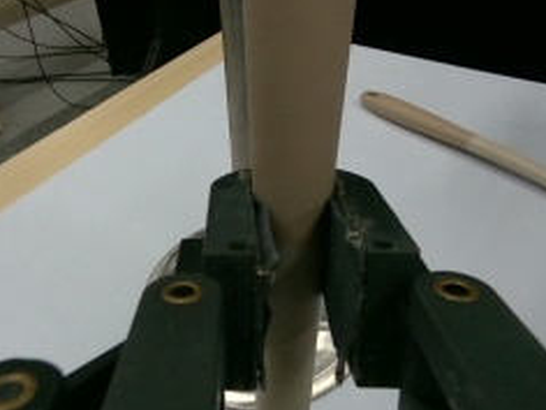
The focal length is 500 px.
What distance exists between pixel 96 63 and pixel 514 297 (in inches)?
79.20

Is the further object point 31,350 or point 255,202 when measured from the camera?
point 31,350

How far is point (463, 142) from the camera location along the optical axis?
0.427 meters

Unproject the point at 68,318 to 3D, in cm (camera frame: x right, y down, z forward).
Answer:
(-13.2, 7.3, 32.0)

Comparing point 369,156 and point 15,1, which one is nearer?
point 369,156

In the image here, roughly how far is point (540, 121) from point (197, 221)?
0.325 metres

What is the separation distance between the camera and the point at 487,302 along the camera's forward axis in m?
0.070

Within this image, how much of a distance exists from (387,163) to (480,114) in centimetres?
12.1

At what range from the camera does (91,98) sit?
1801mm

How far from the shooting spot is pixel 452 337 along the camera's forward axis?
63 mm

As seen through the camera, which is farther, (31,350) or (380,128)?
(380,128)

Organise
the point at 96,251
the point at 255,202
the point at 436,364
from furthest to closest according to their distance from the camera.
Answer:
the point at 96,251
the point at 255,202
the point at 436,364

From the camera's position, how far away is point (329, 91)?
0.072 m

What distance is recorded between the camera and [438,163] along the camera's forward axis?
428 millimetres

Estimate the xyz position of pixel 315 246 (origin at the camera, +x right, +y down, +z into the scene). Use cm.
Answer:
(0.8, 0.8, 9.6)

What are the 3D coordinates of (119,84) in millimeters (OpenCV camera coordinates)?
(-589, -460, 1868)

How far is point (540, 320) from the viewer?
0.310 metres

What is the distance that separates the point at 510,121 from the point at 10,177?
1.543 ft

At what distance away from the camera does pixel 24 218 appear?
0.391 metres

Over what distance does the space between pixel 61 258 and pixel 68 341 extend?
0.075 metres

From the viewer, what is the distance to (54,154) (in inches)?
19.23

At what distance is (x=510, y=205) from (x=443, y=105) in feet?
0.483

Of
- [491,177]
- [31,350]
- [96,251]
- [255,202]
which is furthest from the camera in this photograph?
[491,177]
